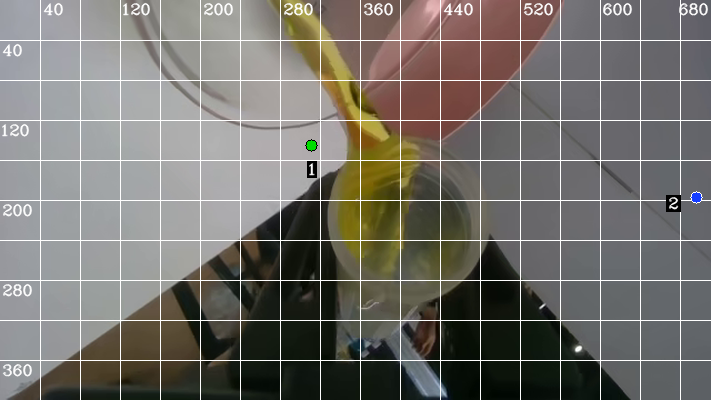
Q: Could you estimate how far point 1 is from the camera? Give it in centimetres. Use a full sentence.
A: The camera is separated from point 1 by 30.6 centimeters.
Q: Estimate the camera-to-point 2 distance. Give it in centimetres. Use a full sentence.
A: From the lens, point 2 is about 28.3 centimeters away.
